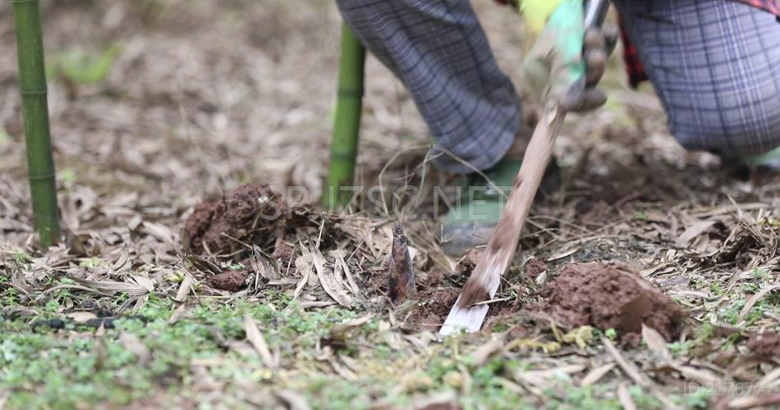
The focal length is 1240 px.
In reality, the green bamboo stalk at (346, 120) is 3 cm wide.
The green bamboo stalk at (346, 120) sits 184 cm from the camera.
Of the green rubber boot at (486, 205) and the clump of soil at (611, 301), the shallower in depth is the clump of soil.
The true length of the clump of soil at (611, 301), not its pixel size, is 16 cm.
